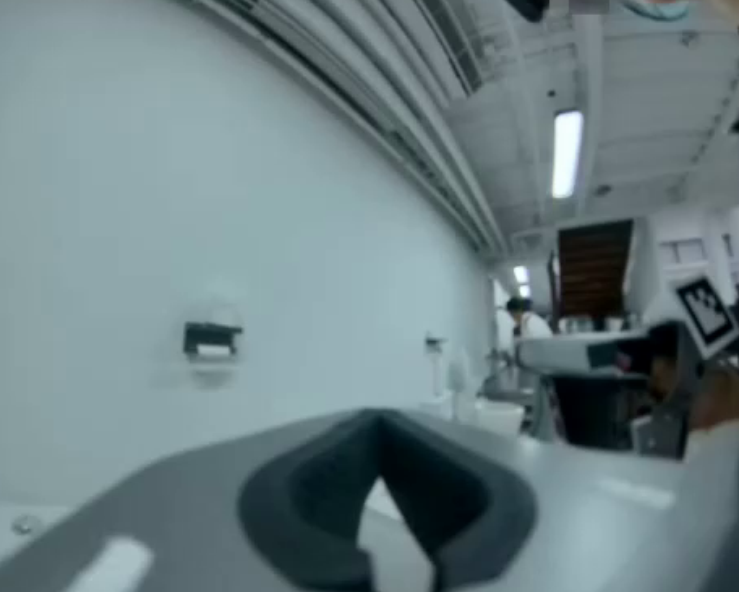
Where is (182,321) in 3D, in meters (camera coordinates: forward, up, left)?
(0.707, -0.090, 0.623)

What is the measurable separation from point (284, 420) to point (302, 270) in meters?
0.695

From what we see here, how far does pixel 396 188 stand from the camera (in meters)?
1.954

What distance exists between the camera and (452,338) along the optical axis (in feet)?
9.650

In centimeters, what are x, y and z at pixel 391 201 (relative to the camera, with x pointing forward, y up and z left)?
(187.1, 75.5, -17.2)

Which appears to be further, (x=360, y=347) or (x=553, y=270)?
(x=553, y=270)

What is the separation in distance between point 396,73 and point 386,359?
188.9 cm

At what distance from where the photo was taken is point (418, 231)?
2.269m

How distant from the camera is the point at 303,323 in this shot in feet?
3.718

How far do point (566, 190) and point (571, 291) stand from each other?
4020mm

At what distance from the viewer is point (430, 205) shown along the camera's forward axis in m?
2.582

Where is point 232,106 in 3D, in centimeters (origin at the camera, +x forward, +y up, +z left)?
(82.0, 81.5, 60.3)

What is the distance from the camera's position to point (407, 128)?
1643mm

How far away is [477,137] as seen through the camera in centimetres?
200.6

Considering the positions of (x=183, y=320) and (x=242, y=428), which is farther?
(x=242, y=428)

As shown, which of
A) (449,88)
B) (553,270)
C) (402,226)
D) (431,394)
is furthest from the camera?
(553,270)

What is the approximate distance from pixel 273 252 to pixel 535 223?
4374 millimetres

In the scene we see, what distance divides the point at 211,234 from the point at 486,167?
111.58 inches

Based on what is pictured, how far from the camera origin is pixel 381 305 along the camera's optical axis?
1.684 metres

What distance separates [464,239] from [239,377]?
371.5 cm

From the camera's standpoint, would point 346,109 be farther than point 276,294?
Yes

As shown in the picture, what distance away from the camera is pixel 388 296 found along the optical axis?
1.758m

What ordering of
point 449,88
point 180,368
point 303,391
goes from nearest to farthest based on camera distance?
point 180,368 → point 303,391 → point 449,88
